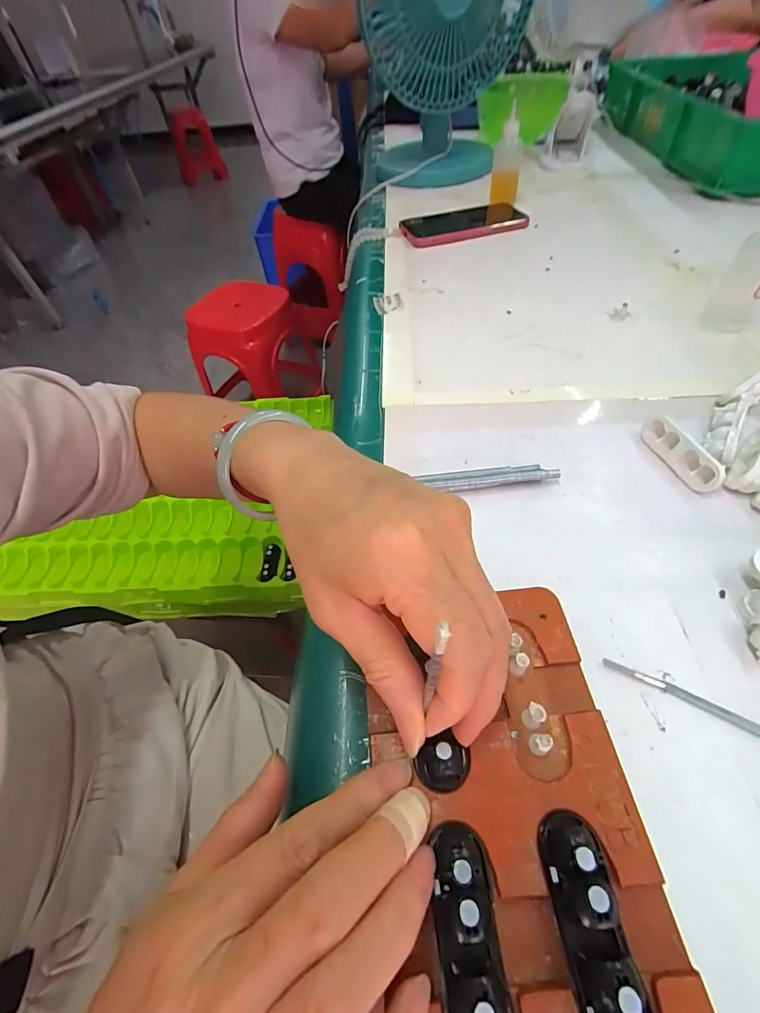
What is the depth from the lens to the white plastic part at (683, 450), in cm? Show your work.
Edges: (645, 421), (718, 489)
Real size across the line of sight ≈ 6.7 cm
Size in the image = √((718 - 645)² + (489 - 421)²) = 100 px
Focal length ≈ 400 px
Depth = focal length × real size / size in the image = 400 × 6.7 / 100 = 26.8 cm
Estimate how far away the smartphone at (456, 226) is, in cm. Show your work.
Edges: (403, 237), (526, 214)
Real size across the line of sight ≈ 16.8 cm
Size in the image = √((526 - 403)² + (237 - 214)²) = 125 px
Depth = focal length × real size / size in the image = 400 × 16.8 / 125 = 53.8 cm
